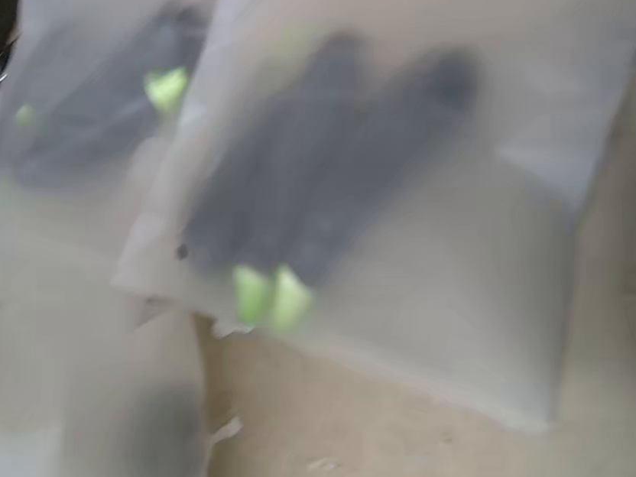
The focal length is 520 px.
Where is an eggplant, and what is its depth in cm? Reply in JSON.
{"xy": [105, 117], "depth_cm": 36.9}
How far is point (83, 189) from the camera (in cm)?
38.9
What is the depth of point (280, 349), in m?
0.295
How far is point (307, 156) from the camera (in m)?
0.279
